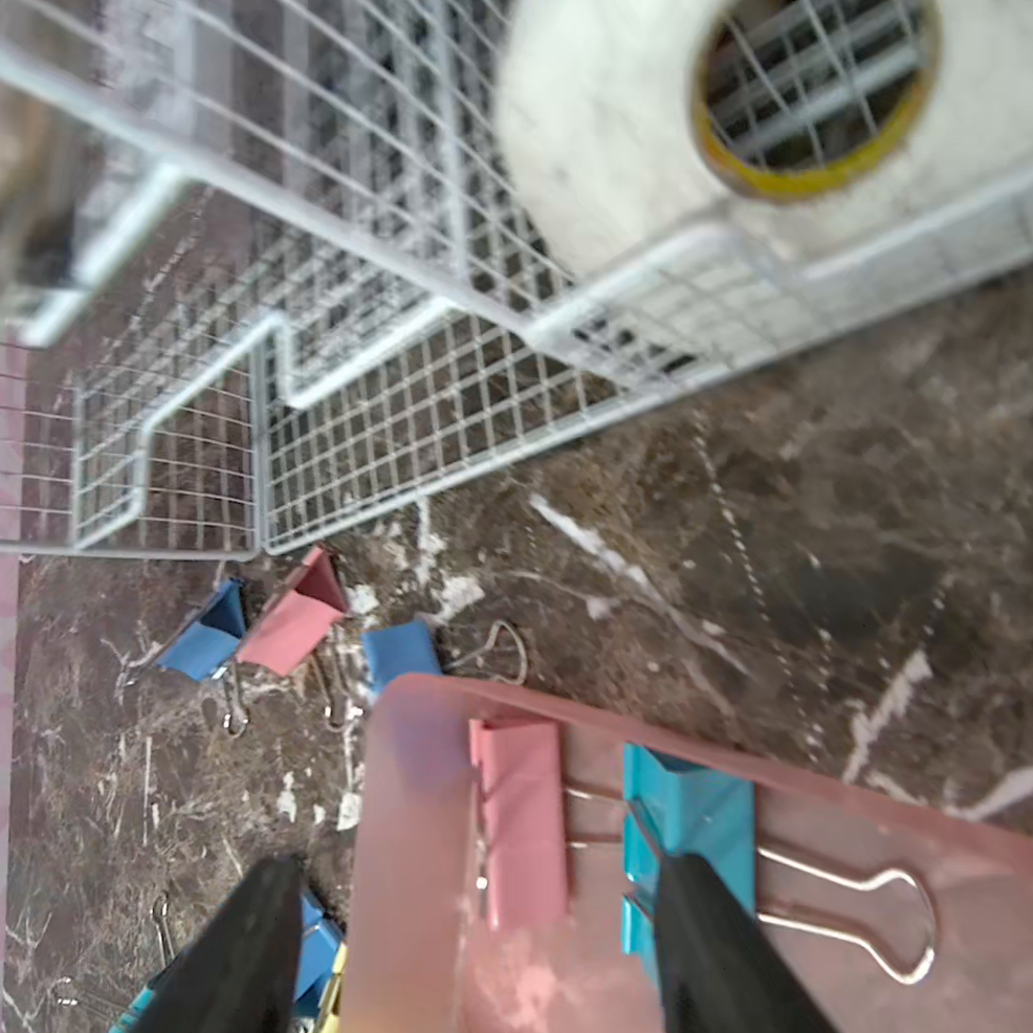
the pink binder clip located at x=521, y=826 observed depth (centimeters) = 20.3
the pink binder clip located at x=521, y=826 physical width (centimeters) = 2.5
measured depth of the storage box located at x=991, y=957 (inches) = 5.6
